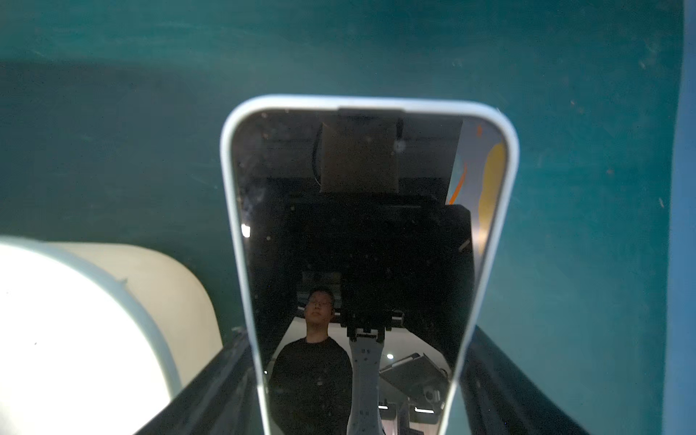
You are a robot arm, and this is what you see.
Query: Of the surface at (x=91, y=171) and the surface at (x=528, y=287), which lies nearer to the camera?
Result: Of the surface at (x=91, y=171) and the surface at (x=528, y=287), the camera is closer to the surface at (x=91, y=171).
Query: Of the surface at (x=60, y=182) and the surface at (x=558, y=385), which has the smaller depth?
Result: Of the surface at (x=558, y=385) and the surface at (x=60, y=182), the one nearer the lens is the surface at (x=60, y=182).
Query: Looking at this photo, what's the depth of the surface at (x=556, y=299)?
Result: The camera is separated from the surface at (x=556, y=299) by 17.3 centimeters.
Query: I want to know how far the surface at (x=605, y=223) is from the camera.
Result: Relative to the camera, the surface at (x=605, y=223) sits at a depth of 17.0 centimeters.
